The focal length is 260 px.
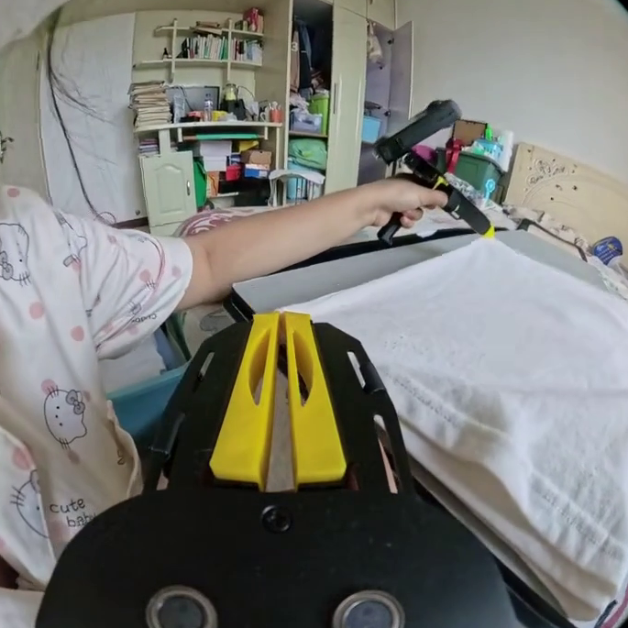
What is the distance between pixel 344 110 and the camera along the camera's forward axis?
2.582 m

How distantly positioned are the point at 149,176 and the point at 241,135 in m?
1.080

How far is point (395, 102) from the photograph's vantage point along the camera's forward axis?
2770mm

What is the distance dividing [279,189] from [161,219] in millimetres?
1289

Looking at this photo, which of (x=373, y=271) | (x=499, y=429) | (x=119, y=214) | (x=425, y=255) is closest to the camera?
(x=499, y=429)

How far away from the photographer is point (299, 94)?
237.1 centimetres

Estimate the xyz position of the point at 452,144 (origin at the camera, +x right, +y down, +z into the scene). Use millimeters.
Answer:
(1513, -1760, 2196)

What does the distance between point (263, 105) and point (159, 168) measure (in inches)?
56.43

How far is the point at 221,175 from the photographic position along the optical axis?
8.695 feet

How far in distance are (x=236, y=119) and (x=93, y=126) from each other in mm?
1607

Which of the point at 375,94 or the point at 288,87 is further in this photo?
the point at 375,94

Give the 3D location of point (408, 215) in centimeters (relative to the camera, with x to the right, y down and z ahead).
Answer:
(12.7, -12.8, 31.9)

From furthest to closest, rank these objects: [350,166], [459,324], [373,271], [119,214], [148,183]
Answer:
[350,166]
[119,214]
[148,183]
[373,271]
[459,324]

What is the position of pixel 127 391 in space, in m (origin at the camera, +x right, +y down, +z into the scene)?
(-0.394, 0.166, 0.444)

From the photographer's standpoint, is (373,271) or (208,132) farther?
(208,132)

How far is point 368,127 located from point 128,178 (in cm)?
309.0

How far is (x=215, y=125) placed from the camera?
2053 millimetres

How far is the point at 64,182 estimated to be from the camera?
177.6cm

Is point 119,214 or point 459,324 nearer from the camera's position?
point 459,324

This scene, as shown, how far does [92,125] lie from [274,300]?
333.7cm

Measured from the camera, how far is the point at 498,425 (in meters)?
0.132

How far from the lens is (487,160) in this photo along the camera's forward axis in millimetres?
1945

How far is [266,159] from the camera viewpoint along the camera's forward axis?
257.3cm
